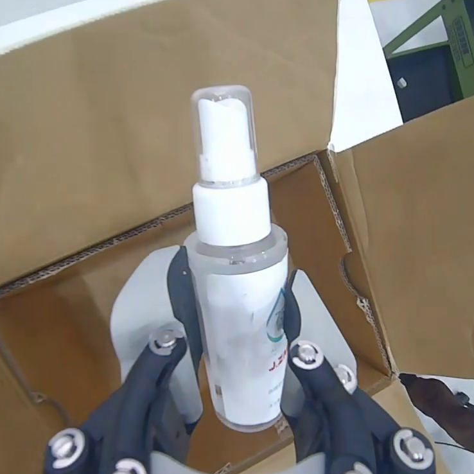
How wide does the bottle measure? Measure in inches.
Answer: 1.4 inches
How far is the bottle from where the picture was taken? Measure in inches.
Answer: 4.0 inches
